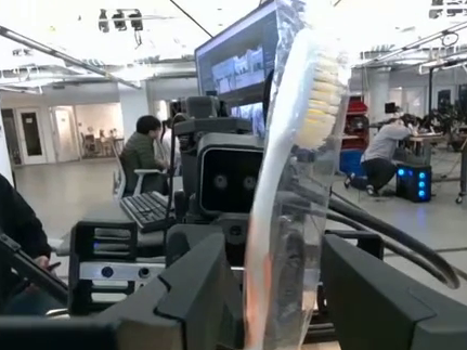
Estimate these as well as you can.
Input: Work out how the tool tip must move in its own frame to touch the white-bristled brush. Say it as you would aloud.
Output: right one centimetre / up five centimetres / forward zero centimetres
